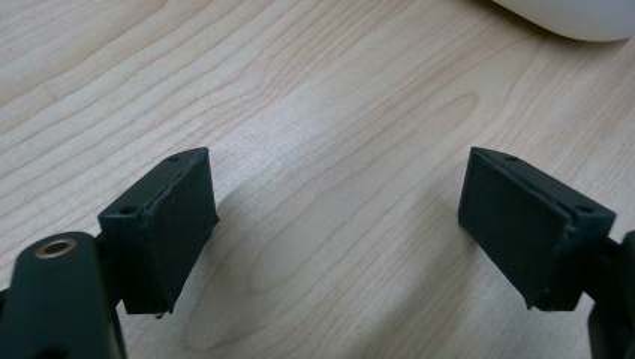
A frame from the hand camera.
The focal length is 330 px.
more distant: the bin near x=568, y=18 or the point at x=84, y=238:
bin near x=568, y=18
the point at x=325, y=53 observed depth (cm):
14
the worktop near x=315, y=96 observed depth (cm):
13
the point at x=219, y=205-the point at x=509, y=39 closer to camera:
point at x=219, y=205
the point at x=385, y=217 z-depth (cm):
11
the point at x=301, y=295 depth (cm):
10
